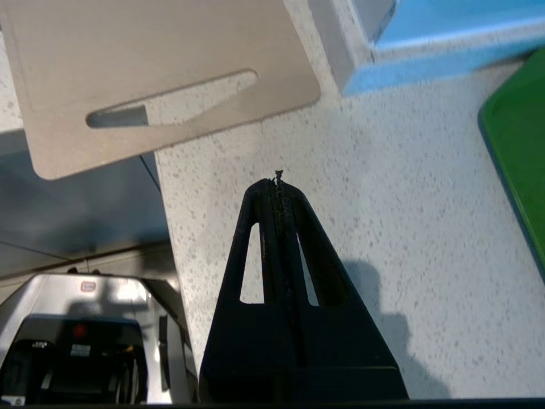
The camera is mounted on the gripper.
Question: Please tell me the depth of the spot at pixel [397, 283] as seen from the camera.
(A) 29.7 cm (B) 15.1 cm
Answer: A

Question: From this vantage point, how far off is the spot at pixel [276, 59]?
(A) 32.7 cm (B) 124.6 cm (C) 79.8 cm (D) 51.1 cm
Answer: A

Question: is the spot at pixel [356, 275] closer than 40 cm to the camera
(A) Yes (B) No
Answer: A

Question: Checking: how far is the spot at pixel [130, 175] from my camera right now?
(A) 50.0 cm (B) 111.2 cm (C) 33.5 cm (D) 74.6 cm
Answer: A

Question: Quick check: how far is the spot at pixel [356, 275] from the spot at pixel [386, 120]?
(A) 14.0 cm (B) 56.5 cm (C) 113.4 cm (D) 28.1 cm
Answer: A

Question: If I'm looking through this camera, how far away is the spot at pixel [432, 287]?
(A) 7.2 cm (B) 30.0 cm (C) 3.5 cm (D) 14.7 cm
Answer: B

